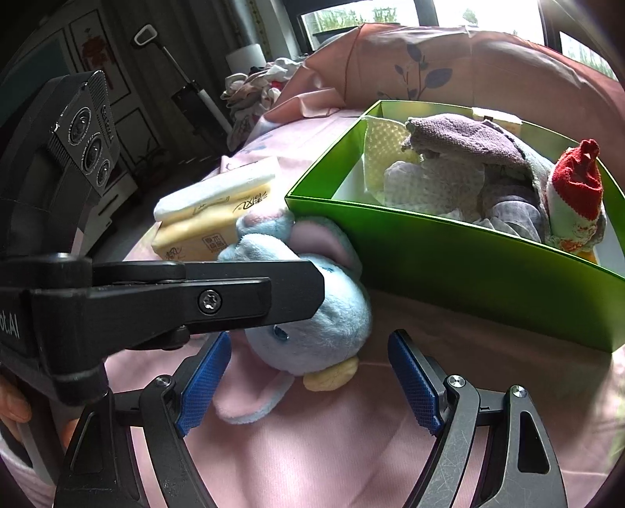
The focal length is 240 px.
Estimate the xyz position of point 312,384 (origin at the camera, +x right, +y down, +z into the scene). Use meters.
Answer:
(0.001, 0.060, 0.114)

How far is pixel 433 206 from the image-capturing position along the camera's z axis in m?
0.124

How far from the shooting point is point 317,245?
123mm

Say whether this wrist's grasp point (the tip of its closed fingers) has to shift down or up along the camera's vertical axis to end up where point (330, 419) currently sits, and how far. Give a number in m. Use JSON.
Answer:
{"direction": "down", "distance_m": 0.046}

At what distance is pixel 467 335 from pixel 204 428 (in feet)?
0.575

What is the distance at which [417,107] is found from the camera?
0.202 metres

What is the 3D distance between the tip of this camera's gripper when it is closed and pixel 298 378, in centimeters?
2.9

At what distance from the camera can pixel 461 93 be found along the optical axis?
0.294 meters

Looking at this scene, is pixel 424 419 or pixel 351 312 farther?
pixel 351 312

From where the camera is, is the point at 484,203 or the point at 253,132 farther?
the point at 253,132

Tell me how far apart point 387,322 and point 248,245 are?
98mm

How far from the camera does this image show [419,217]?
9.6cm

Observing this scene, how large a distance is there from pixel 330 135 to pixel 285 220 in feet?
0.904

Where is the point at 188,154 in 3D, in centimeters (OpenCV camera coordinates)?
(-111.9, -103.7, 183.8)

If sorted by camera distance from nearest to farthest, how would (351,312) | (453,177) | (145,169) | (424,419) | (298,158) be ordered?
1. (424,419)
2. (351,312)
3. (453,177)
4. (298,158)
5. (145,169)

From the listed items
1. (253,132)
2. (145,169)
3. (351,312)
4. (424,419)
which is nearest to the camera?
(424,419)

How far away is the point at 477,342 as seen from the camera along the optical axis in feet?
0.377

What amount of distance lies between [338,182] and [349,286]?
0.337ft

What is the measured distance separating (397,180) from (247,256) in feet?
0.335

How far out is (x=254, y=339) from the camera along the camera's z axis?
11.6 centimetres

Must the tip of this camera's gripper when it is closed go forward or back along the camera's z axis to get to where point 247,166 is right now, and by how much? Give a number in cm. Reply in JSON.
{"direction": "forward", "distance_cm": 7.4}

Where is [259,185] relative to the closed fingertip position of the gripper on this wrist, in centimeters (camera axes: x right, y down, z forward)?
(-4.1, -10.2, 5.2)

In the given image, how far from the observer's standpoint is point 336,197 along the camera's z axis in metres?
0.181

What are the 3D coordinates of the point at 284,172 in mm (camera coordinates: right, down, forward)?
(-32, -120, 287)

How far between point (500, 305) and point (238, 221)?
6.28 inches

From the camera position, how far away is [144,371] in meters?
0.155

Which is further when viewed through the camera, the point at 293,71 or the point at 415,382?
the point at 293,71
